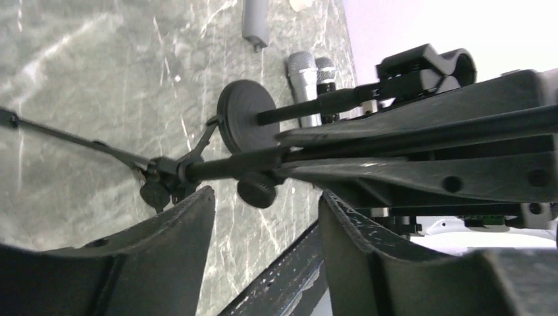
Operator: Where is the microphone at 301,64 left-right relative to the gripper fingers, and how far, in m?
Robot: Something like 0.039 meters right.
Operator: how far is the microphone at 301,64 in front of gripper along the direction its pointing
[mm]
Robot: Still 320 millimeters.
